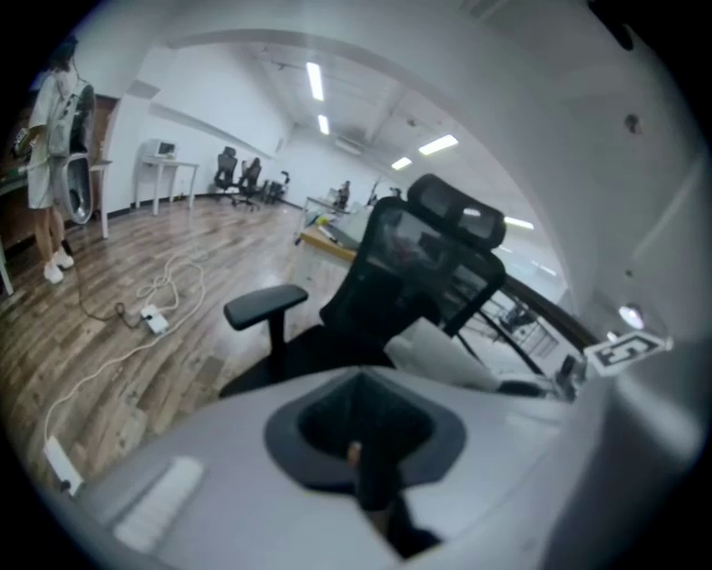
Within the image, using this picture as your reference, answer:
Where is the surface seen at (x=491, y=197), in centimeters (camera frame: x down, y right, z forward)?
(-227.6, 344.8, 333.2)

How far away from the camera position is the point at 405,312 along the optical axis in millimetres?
549

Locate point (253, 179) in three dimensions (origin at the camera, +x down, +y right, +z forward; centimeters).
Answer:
(-221.3, -218.1, 280.6)

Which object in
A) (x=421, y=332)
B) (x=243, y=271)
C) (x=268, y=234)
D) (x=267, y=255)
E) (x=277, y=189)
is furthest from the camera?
(x=277, y=189)

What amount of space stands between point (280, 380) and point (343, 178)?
6.025 metres

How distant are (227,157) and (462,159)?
195.24 inches

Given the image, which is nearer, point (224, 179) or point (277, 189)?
point (224, 179)

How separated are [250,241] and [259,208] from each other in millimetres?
2325

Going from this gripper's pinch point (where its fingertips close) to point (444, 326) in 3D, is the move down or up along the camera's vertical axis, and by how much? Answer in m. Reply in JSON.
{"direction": "down", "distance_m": 0.086}

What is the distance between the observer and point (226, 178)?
8.615ft

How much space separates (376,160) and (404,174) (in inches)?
41.01

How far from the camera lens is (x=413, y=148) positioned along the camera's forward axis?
3.481 meters

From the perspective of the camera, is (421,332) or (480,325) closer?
(421,332)

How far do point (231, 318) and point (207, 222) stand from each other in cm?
268.3

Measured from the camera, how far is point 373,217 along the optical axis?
569 millimetres

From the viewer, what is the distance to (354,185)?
5.114m

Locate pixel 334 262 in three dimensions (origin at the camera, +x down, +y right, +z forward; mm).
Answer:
(-88, -88, 622)

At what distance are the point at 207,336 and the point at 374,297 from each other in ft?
3.186

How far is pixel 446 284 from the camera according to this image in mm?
515

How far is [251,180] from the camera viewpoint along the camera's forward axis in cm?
280.4

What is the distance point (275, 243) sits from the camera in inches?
89.30

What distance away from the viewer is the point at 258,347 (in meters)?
0.878

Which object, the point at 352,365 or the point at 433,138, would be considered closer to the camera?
the point at 352,365

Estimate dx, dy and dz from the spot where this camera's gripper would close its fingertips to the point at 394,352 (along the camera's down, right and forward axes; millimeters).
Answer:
(24, 35, 74)

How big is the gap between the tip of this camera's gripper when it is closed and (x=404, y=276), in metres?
0.469

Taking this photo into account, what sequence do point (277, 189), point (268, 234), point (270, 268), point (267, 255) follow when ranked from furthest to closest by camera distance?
point (277, 189) → point (268, 234) → point (267, 255) → point (270, 268)

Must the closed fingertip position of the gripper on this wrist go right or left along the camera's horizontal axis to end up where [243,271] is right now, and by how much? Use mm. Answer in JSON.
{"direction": "left", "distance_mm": 1097}
